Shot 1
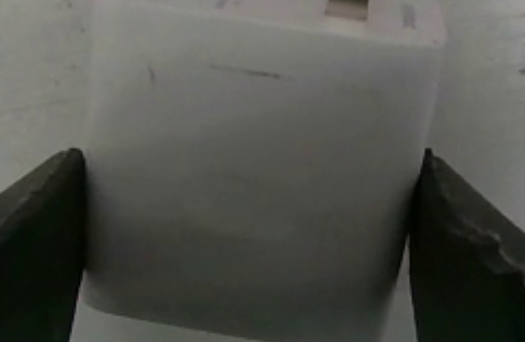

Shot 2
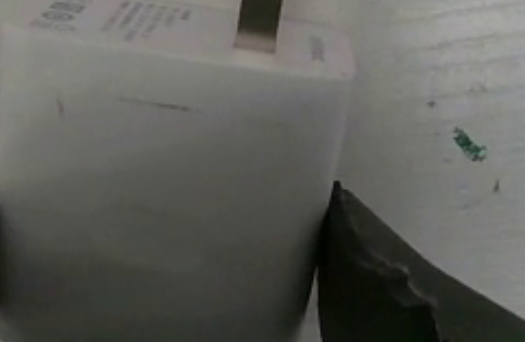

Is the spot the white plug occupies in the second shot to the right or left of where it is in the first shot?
Left
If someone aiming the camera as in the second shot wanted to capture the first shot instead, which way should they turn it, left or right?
Left
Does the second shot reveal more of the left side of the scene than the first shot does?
No
